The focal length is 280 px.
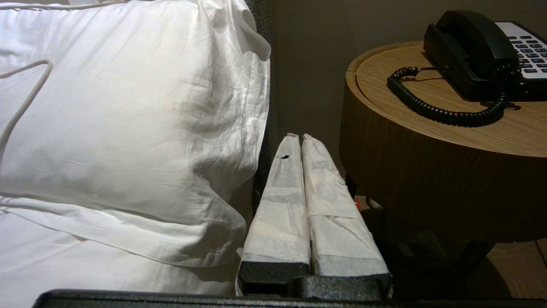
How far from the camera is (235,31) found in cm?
43.1

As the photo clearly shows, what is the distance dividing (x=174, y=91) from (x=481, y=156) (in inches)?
14.25

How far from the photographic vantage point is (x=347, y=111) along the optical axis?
1.539ft

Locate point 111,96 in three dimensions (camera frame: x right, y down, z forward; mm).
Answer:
(-182, -68, 306)

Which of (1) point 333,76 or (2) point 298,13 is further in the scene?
(1) point 333,76

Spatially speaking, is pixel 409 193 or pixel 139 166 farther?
pixel 409 193

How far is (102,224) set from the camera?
10.71 inches

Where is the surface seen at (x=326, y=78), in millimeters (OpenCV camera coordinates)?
(146, -226, 789)

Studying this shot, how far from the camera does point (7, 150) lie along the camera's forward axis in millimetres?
287

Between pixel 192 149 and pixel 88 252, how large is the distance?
0.136m

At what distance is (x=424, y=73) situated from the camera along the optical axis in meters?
0.494

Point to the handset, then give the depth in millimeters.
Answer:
[474,42], 418 millimeters

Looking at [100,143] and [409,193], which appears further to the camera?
[409,193]

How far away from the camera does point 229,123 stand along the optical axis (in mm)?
390

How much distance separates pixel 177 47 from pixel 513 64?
1.499ft

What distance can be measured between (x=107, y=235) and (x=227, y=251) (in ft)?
0.450

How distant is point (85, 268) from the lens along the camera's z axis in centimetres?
24.3

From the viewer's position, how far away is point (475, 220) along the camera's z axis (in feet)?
1.233
